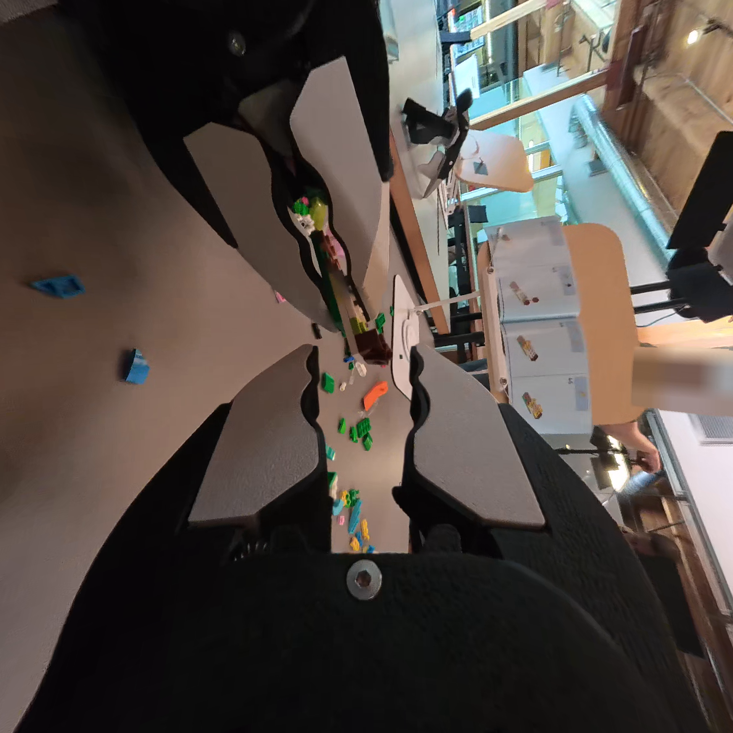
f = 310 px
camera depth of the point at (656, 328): 251.3 centimetres
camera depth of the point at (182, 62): 10.3 centimetres
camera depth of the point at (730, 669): 241.9 centimetres
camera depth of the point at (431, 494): 6.7 centimetres
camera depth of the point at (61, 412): 12.2 centimetres
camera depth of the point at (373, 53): 10.4 centimetres
